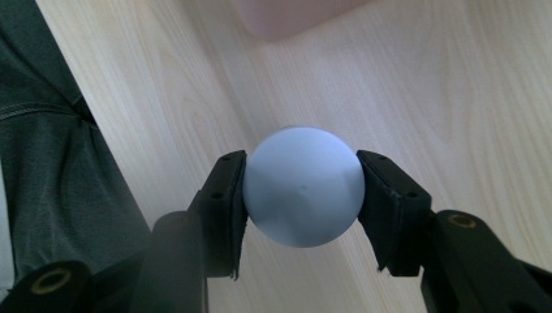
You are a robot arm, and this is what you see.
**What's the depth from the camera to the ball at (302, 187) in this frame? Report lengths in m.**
0.090

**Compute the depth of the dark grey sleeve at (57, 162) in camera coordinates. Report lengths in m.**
0.294

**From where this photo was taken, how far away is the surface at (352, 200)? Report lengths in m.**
0.091

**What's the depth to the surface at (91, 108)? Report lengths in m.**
0.215

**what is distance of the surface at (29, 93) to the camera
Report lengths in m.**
0.295

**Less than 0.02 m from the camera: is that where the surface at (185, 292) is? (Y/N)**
N

